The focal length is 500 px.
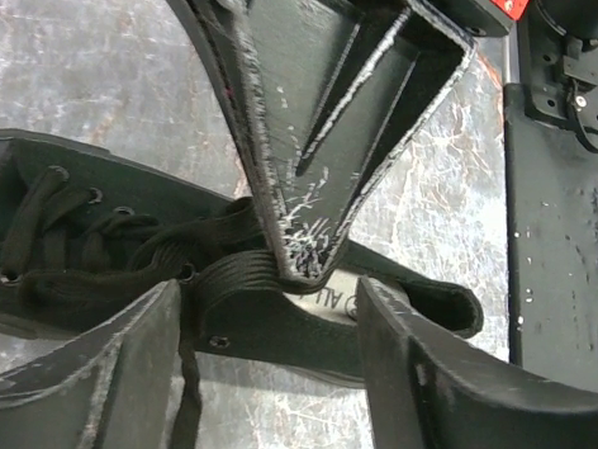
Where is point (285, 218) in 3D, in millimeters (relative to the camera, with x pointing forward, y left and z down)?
(138, 4, -2)

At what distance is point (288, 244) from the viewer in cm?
14.2

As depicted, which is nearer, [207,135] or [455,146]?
[207,135]

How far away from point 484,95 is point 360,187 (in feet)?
0.799

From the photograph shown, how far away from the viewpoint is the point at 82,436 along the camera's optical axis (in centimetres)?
7.1

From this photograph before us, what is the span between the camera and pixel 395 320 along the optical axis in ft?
0.375

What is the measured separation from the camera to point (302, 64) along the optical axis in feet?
0.410

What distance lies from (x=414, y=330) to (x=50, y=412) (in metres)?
0.073

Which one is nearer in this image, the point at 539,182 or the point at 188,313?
the point at 188,313

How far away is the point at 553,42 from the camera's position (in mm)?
371

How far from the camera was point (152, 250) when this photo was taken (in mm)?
190

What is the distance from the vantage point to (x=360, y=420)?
243 millimetres

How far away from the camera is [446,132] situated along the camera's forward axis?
326 mm

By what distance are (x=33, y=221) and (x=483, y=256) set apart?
0.789 ft

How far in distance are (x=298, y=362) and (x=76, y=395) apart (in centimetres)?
14.0

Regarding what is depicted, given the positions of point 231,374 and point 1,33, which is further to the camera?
point 1,33

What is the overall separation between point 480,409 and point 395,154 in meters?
0.088

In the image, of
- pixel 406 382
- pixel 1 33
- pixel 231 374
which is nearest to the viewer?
pixel 406 382

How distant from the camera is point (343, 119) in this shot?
0.135m

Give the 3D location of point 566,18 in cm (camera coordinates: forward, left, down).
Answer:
(36.1, -19.0, -14.6)

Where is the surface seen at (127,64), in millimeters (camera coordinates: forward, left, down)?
(276, 97, -91)

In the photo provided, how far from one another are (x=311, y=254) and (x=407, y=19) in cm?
6.8

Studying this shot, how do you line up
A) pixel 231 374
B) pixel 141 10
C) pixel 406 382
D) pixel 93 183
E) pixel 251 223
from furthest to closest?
pixel 141 10 → pixel 231 374 → pixel 93 183 → pixel 251 223 → pixel 406 382
